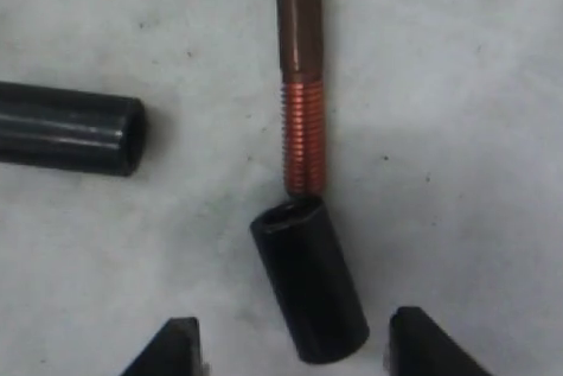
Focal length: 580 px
What's the camera depth reading for the loose bolt seen at (299,61) (inches)? Round it.
Answer: 5 inches
would the black sleeve seen at (311,278) be more than 0.28 inches across
Answer: yes
